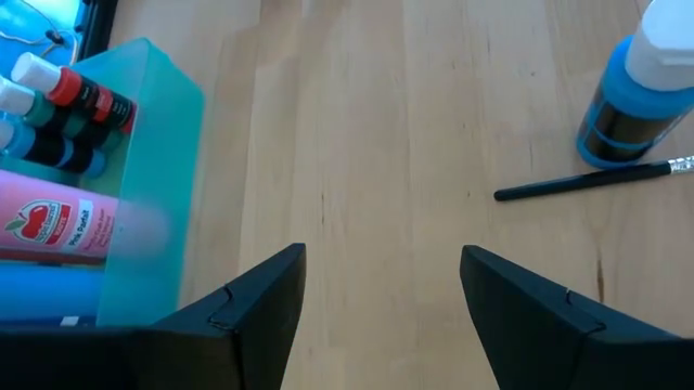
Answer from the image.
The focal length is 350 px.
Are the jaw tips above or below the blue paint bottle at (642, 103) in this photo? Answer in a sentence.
The jaw tips appear below the blue paint bottle at (642, 103) in the photo.
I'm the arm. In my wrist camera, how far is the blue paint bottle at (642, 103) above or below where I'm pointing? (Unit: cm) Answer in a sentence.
In the wrist view, the vertical jog that puts the tool tip in line with the blue paint bottle at (642, 103) is 4.4cm up.
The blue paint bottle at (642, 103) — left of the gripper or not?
No
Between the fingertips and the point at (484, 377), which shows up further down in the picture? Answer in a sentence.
The point at (484, 377) is further down in the picture.
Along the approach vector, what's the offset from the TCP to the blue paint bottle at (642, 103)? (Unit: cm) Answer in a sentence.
Only counting the approach direction, the blue paint bottle at (642, 103) is forward of the fingertip plane by 3.8cm.
